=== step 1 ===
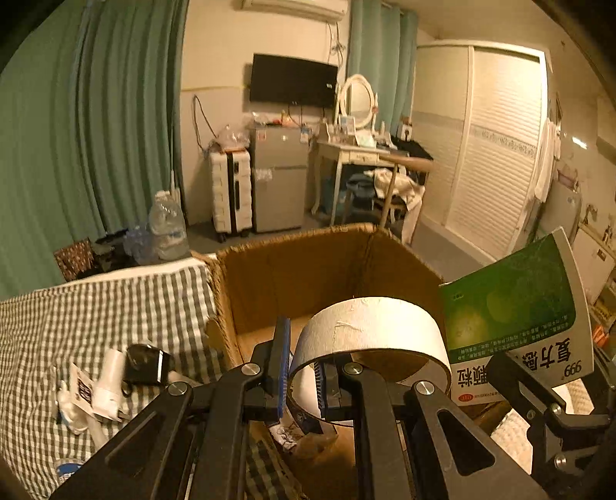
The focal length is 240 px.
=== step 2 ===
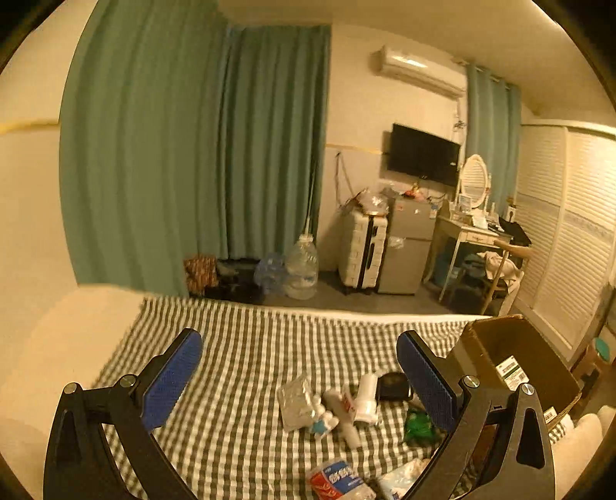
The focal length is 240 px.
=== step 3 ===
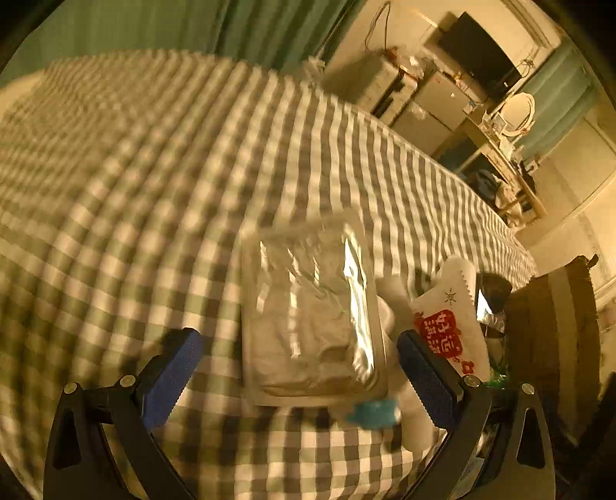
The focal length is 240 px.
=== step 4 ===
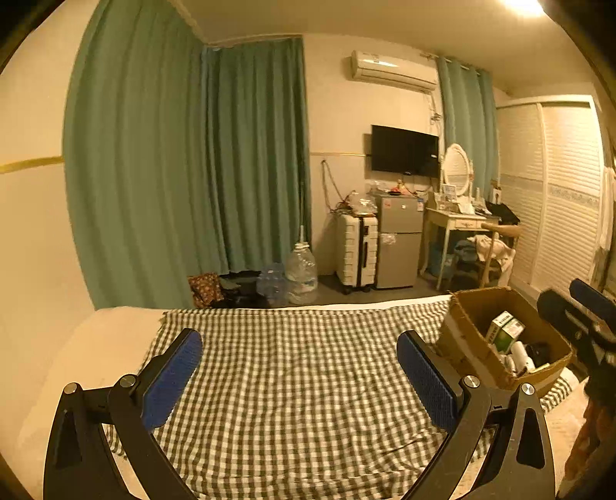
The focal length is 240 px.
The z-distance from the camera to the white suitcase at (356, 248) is 5.8 feet.
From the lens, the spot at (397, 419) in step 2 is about 1.1 feet away.
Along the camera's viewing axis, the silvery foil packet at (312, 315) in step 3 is 0.3 feet out.
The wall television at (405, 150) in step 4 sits 5.9 feet from the camera.
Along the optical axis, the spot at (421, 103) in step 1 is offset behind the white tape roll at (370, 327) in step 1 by 5.5 feet.
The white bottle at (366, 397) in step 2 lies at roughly 1.1 feet from the camera.
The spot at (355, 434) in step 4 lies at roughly 1.0 feet from the camera.
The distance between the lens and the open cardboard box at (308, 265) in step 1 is 0.9 feet.
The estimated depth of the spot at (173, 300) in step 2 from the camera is 1.8 feet.
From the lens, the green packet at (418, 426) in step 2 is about 1.0 feet away.
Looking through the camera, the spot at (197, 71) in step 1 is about 4.0 feet away.
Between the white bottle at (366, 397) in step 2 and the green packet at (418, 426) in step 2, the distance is 0.4 feet.
